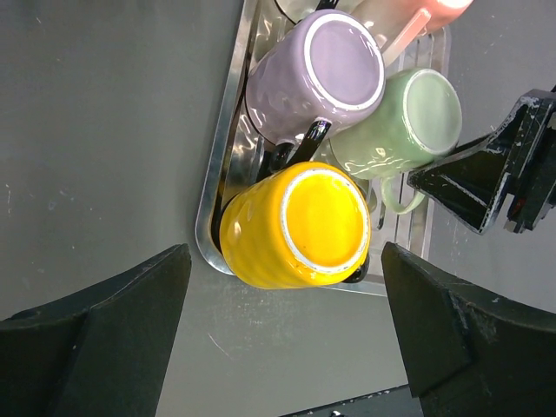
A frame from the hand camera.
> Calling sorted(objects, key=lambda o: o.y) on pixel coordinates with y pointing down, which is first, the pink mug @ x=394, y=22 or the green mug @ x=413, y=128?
The pink mug
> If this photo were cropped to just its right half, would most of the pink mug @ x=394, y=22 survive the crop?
Yes
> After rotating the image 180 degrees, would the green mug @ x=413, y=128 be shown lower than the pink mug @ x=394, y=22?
No
